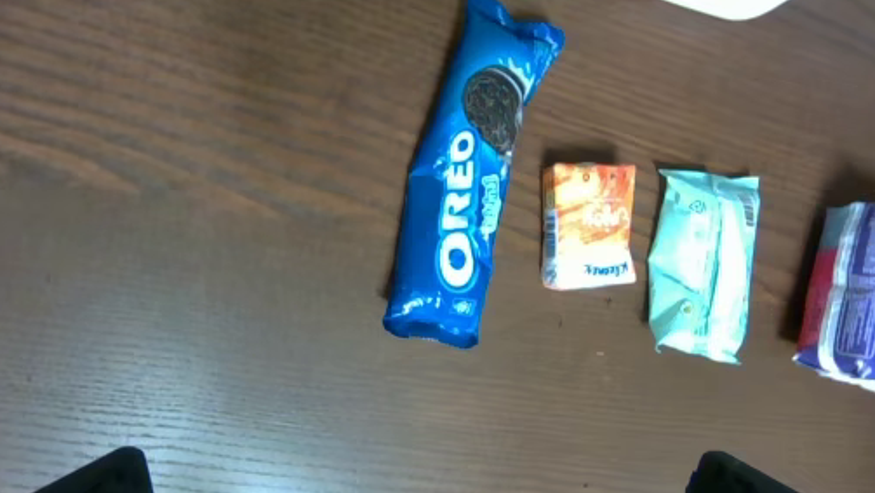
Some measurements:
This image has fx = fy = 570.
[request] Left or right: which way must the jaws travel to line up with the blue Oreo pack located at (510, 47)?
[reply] right
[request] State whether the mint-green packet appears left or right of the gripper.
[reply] right
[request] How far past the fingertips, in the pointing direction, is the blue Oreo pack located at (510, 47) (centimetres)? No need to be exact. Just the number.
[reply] 26
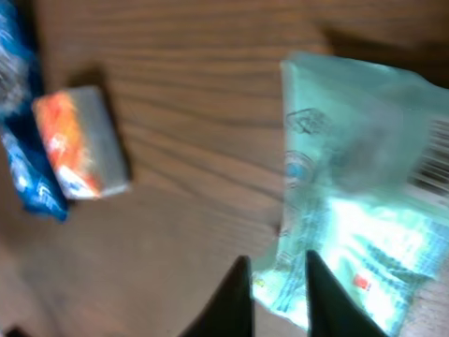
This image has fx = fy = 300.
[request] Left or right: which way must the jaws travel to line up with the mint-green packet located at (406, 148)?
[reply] right
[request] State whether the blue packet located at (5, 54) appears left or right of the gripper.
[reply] left
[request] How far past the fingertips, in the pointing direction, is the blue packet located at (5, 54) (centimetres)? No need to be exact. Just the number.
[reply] 16
